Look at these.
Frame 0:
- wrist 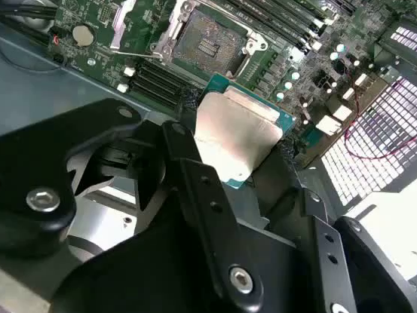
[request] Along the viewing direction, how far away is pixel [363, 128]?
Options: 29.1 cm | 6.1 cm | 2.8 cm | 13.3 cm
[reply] 29.1 cm
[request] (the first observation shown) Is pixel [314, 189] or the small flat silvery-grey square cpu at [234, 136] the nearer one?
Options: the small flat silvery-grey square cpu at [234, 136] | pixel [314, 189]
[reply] the small flat silvery-grey square cpu at [234, 136]
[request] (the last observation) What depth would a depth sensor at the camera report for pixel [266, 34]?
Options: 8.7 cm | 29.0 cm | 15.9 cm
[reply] 29.0 cm
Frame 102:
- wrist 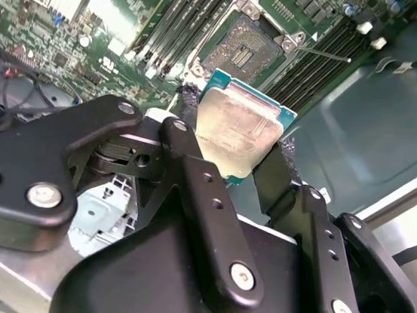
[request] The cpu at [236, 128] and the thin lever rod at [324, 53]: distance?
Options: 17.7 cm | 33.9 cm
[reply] 17.7 cm
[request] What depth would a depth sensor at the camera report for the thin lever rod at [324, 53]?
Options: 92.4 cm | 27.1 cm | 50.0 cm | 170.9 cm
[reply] 27.1 cm
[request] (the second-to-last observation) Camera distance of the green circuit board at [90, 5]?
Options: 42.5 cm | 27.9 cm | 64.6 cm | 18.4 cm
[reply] 27.9 cm
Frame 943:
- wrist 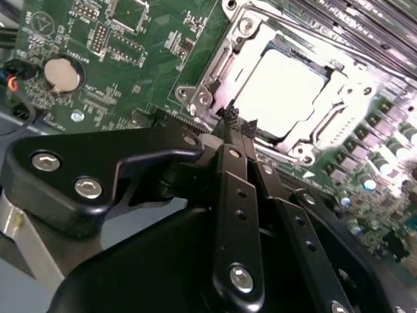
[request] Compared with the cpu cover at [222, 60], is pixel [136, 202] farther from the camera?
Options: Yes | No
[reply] No
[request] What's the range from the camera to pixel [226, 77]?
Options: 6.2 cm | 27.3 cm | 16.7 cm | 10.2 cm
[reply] 16.7 cm
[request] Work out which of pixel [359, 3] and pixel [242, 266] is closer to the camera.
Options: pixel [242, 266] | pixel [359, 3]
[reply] pixel [242, 266]
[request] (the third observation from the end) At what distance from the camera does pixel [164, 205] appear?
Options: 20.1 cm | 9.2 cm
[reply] 9.2 cm
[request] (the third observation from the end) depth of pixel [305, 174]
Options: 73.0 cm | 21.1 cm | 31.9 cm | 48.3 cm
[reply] 31.9 cm
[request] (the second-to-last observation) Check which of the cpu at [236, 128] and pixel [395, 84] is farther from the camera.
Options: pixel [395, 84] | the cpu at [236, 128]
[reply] pixel [395, 84]
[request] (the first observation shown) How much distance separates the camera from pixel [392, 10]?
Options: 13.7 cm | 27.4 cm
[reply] 27.4 cm
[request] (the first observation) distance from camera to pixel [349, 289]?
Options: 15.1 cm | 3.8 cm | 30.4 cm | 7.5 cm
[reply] 7.5 cm
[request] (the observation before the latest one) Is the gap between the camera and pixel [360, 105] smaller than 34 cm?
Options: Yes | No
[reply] Yes
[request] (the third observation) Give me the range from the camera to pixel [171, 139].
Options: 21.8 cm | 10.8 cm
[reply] 10.8 cm
